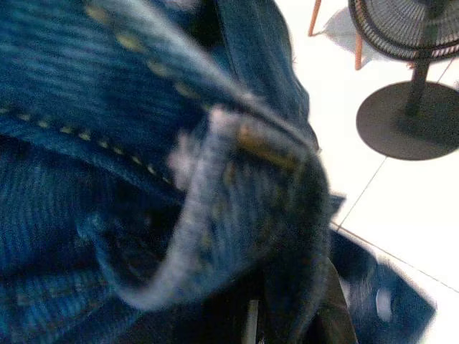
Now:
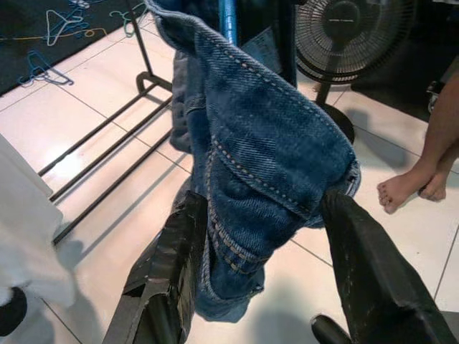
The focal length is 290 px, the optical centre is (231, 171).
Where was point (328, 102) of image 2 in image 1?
[430, 78]
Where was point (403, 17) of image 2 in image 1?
out of view
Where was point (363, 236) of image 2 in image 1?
on the gripper
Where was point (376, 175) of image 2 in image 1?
out of view
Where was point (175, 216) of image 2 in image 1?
on the gripper
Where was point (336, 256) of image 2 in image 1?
on the gripper
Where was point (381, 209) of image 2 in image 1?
out of view
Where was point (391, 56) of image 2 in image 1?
out of view
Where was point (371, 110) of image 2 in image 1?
out of view
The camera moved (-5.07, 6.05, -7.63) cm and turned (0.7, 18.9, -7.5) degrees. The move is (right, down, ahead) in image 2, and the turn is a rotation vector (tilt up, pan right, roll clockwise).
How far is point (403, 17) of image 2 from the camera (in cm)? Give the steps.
Same point in image 1: out of view, so can't triangulate
Estimated depth ≈ 70.4 cm
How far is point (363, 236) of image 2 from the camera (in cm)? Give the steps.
Same point in image 1: it moves with the camera, so can't triangulate
Estimated depth ≈ 7.4 cm
